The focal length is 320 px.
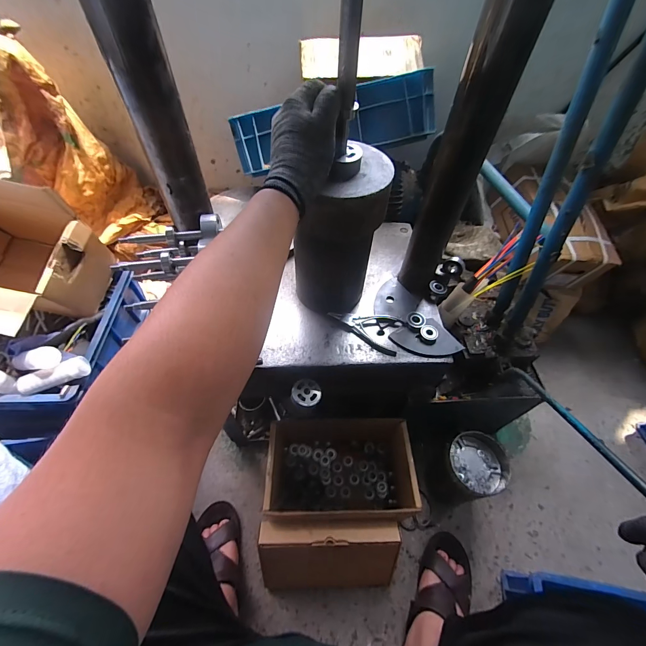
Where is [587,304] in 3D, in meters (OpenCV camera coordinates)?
(0.945, -0.066, 1.140)

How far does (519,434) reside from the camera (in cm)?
94.1

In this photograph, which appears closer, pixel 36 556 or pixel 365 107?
pixel 36 556

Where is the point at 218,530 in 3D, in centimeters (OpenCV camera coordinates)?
(-24.6, 48.7, 74.8)

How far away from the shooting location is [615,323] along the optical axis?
115.4 centimetres

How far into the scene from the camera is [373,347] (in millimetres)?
566

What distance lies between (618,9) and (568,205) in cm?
21.6

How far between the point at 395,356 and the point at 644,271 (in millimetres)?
1194

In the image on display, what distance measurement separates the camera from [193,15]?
780mm

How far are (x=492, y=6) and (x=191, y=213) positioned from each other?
431 millimetres

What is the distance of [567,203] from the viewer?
465 millimetres

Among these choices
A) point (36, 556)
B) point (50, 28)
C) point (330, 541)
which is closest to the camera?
point (36, 556)

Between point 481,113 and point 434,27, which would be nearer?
point 481,113

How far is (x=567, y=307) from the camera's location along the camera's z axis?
103.1 cm

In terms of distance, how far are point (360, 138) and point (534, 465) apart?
95.8 cm

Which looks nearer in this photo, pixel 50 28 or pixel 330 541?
pixel 330 541

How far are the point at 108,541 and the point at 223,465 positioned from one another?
0.780 meters

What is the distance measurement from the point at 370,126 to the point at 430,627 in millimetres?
1004

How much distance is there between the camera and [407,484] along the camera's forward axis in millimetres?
675

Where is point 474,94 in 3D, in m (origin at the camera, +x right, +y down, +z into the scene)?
(0.178, -0.268, 0.374)

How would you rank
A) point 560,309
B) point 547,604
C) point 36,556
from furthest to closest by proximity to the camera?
point 560,309 > point 547,604 > point 36,556

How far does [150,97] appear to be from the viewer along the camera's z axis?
1.174 ft

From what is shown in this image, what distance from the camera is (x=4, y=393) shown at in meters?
0.664
